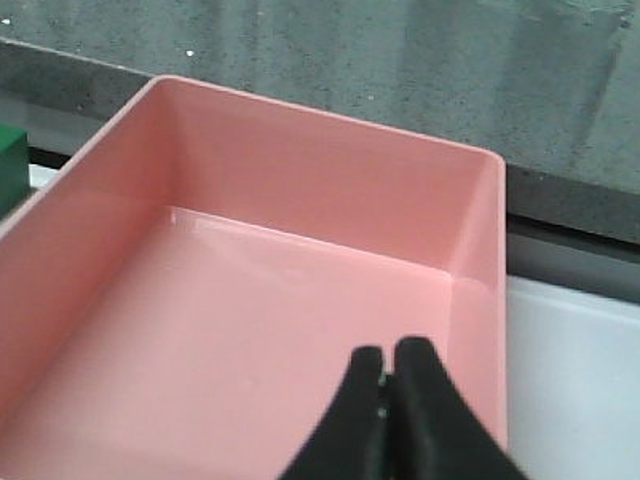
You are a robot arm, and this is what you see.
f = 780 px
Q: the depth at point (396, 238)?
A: 22.1 in, roughly.
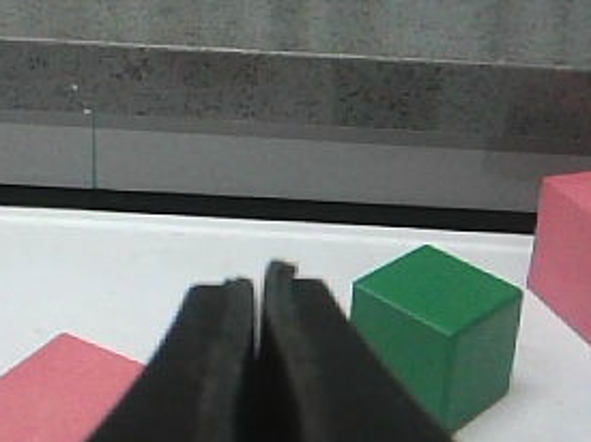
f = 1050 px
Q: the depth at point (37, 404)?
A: 12.9 in, roughly.
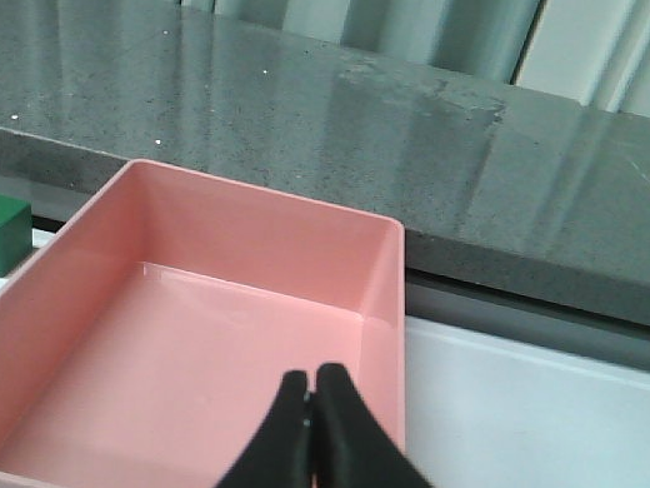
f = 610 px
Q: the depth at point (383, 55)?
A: 44.0 in, roughly.
